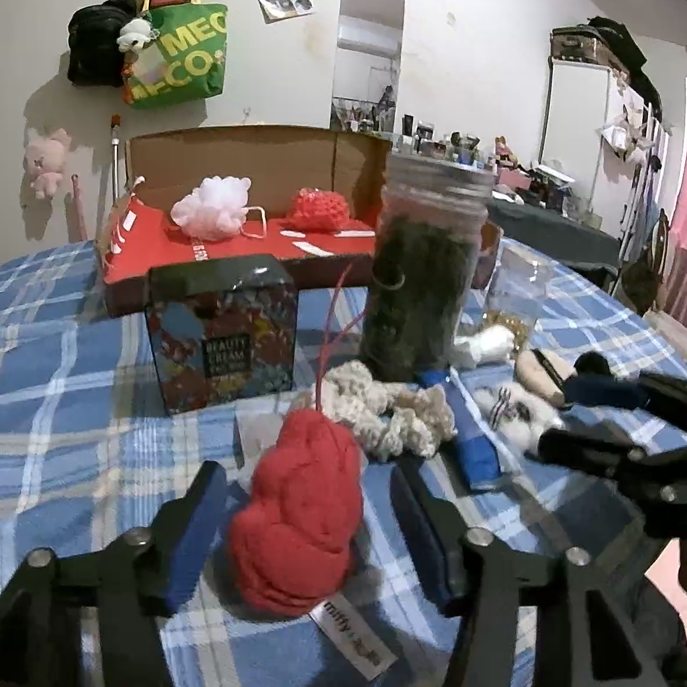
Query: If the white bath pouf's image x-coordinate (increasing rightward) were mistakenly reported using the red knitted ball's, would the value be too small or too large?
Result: too large
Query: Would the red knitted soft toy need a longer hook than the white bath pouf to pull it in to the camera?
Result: no
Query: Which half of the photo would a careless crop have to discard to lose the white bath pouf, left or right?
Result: left
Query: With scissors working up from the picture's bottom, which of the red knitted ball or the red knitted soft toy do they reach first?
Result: the red knitted soft toy
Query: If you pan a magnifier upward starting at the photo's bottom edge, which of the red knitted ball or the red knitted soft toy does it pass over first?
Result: the red knitted soft toy
